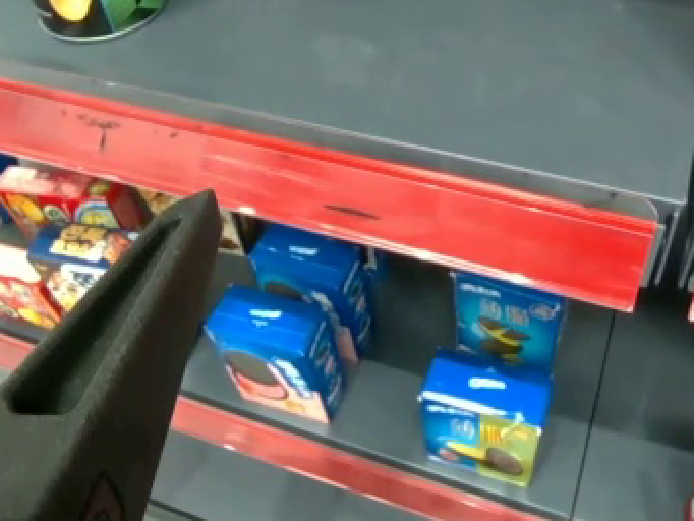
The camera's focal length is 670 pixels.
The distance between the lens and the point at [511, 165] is 288 mm.
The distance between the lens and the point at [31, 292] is 718 mm.
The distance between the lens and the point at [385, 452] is 616 mm.
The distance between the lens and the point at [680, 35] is 320 mm.
